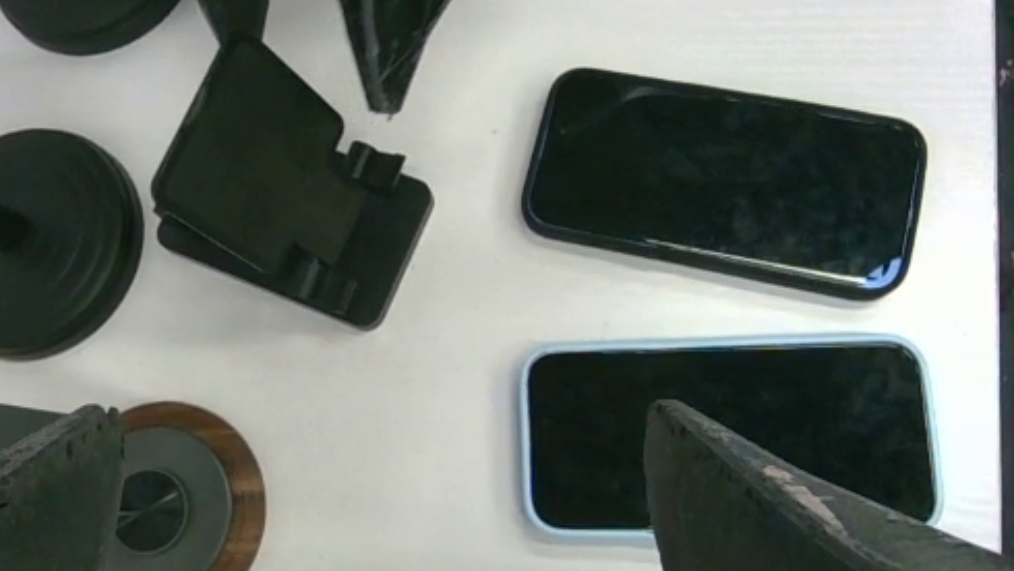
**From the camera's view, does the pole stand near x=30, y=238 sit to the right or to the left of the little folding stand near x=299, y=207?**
Left.

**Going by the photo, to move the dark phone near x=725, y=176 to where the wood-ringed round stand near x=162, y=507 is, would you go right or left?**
Left.

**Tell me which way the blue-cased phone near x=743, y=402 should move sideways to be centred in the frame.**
Left.

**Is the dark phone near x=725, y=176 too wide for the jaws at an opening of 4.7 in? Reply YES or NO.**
NO.

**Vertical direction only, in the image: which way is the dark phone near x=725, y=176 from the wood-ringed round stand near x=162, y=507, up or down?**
Up.

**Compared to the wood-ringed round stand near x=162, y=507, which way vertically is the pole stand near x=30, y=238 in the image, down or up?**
Up.

